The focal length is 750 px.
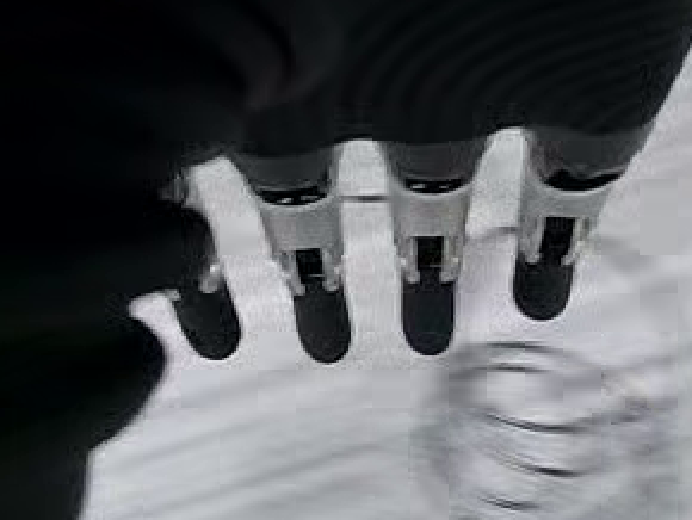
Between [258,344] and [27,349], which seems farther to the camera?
[258,344]

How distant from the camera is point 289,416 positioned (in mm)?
711

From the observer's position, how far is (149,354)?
8.5cm

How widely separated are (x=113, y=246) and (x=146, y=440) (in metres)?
0.709

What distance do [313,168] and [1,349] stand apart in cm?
5.6

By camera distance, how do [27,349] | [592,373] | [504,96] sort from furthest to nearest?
[592,373], [504,96], [27,349]

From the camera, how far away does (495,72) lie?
0.321ft

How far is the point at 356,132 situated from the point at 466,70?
1.9cm

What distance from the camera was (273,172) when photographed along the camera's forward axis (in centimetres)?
11.9

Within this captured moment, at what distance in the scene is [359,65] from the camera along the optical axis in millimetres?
96

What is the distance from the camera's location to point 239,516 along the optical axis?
0.681m

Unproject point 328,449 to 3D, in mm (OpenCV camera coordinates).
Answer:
(-18, 176, 686)

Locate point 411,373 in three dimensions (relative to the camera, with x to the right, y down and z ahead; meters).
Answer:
(0.060, 0.106, 0.697)

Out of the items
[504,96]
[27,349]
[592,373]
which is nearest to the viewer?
[27,349]

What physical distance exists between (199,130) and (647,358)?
2.104 feet

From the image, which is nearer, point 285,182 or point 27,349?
point 27,349

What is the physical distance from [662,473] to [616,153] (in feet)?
1.862

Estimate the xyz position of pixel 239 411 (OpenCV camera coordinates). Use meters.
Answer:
(-0.104, 0.147, 0.727)

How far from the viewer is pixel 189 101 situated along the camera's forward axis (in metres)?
0.077

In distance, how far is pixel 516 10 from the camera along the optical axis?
0.090 metres

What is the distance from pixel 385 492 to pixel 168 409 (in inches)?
9.39

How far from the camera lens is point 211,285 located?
28.7cm
